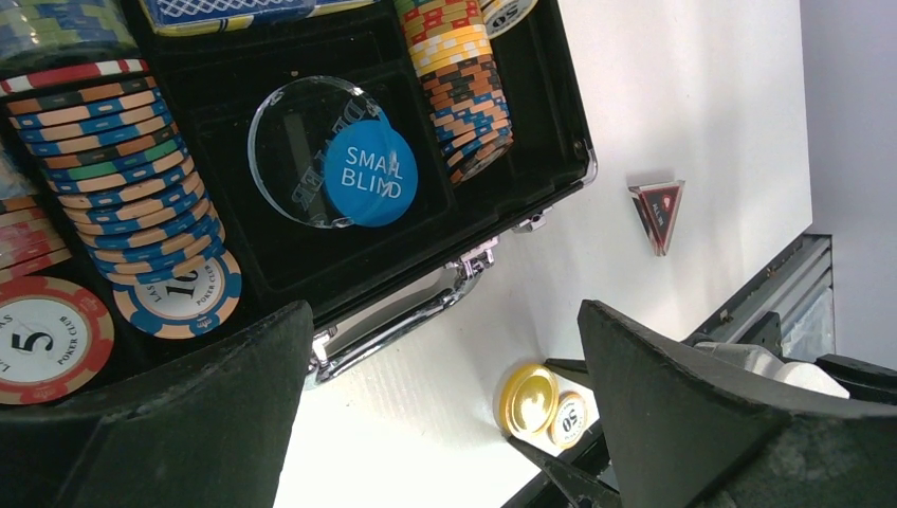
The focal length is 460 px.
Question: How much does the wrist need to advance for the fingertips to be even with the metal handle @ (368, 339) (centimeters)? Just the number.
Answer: 3

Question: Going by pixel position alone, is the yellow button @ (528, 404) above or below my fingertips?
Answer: below

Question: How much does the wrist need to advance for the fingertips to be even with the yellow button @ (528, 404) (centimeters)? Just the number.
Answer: 3

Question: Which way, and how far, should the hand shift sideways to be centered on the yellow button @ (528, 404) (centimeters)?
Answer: right 5

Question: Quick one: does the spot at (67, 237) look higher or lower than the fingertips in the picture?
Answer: higher

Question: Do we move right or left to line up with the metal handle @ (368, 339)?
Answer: left

